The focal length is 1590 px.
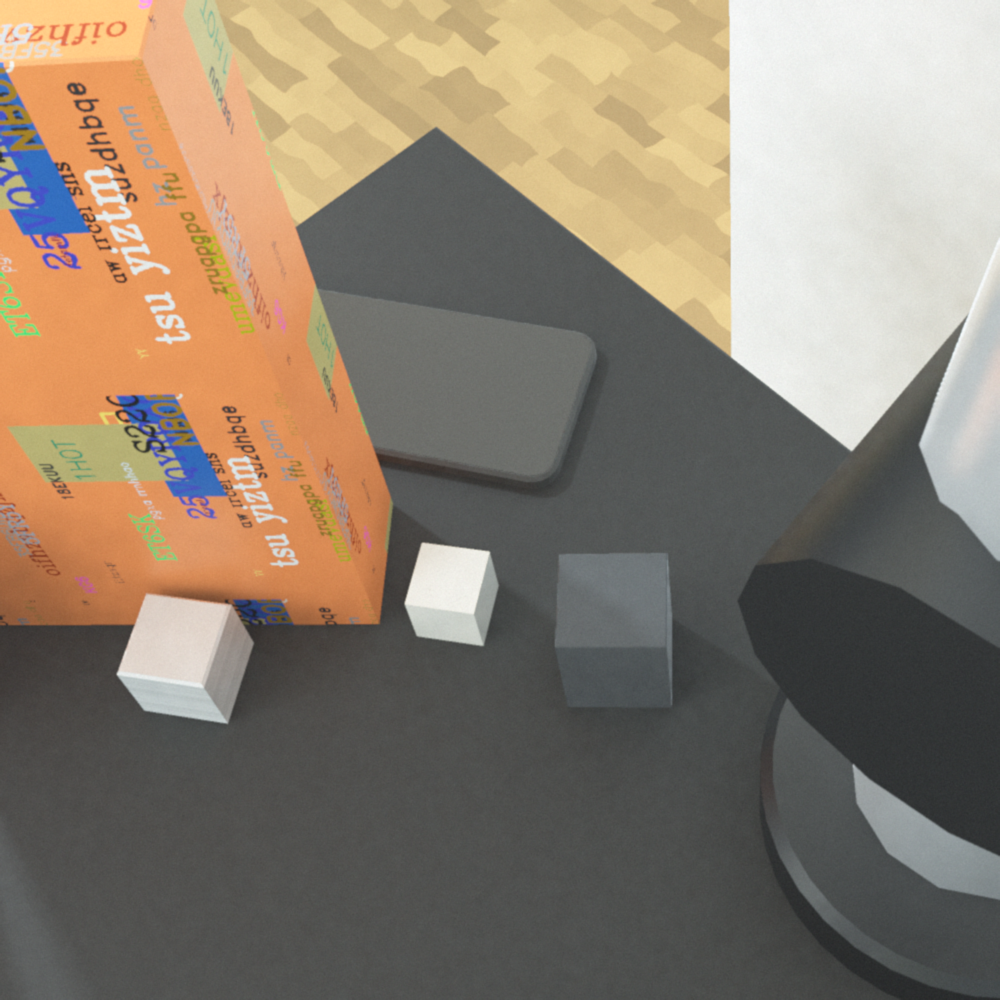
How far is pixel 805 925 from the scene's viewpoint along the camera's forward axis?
522mm

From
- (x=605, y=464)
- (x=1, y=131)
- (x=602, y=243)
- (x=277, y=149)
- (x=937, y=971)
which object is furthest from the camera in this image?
(x=277, y=149)

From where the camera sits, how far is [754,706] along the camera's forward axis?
1.870 ft

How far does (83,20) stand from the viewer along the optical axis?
373 mm

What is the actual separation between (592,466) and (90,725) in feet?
0.715

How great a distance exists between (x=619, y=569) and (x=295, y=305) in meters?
0.146

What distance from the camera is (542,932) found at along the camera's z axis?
0.537 meters

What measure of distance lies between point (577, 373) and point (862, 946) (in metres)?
0.259

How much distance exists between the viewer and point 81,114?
381 mm

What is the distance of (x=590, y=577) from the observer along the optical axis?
1.801ft

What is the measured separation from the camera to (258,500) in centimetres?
53.2

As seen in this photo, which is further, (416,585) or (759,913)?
(416,585)

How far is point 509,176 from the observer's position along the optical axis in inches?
74.35

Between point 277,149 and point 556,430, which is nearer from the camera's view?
point 556,430

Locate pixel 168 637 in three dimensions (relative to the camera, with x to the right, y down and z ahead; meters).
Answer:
(-0.120, 0.050, 0.577)

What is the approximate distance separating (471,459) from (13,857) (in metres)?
0.227

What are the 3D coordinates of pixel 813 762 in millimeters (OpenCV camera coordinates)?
(103, 86, 520)
